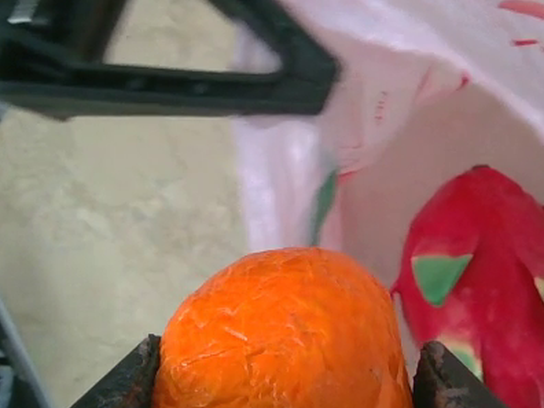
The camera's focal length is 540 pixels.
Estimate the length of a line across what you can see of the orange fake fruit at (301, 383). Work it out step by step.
True size: about 3.9 cm
Endpoints: (155, 383), (407, 383)
Size in the image = 407 - 155 = 252 px
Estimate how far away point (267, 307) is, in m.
0.084
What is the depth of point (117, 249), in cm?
44.9
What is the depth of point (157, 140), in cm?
47.5
